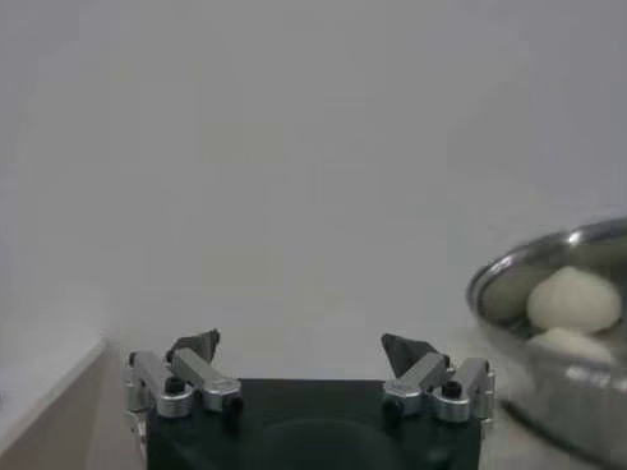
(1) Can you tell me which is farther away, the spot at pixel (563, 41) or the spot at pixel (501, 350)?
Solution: The spot at pixel (563, 41)
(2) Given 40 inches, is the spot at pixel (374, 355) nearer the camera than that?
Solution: Yes
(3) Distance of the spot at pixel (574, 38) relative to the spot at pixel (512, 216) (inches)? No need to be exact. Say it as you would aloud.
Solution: Ten inches
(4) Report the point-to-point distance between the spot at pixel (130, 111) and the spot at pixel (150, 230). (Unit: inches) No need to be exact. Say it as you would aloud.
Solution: Seven inches
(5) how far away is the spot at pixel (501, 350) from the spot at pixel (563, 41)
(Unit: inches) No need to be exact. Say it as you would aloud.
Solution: Nineteen inches
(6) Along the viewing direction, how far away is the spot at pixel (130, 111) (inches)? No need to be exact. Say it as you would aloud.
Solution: Twenty-three inches
